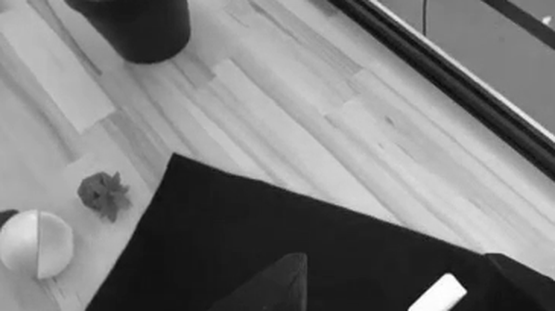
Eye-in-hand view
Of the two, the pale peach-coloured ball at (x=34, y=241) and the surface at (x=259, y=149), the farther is the surface at (x=259, y=149).
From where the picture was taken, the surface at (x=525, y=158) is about 43 cm away.
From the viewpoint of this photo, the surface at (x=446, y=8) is 172 cm away.
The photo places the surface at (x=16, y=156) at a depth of 50 cm.
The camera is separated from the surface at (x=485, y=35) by 163 cm.
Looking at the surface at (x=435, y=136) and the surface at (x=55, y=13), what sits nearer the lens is the surface at (x=435, y=136).
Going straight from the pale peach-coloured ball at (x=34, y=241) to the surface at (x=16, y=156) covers 13 cm.
